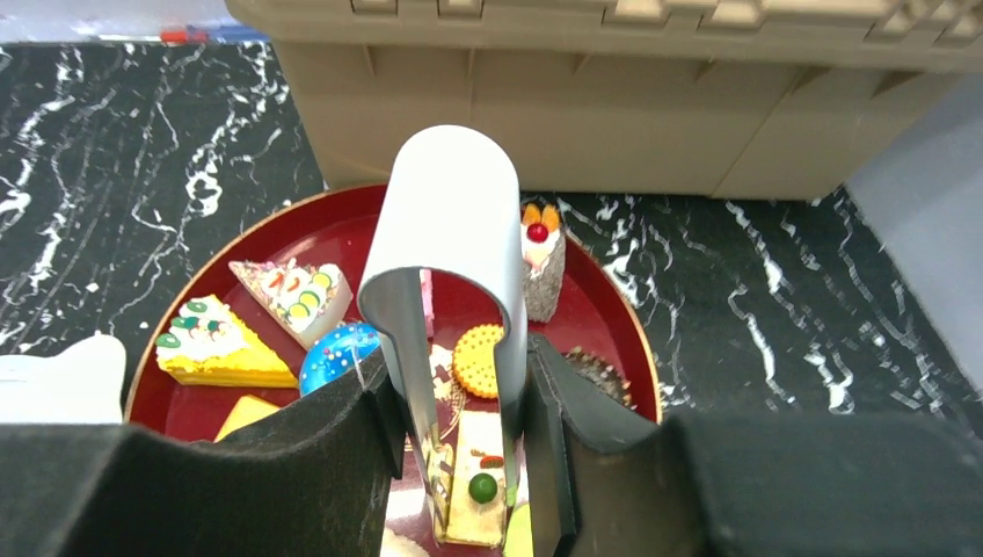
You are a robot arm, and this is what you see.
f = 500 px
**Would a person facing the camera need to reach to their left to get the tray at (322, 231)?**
No.

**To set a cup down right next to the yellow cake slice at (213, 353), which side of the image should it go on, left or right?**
Left.

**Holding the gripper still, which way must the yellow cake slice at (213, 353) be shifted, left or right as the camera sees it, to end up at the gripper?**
Right.

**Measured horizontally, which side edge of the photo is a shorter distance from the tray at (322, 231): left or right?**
Left.

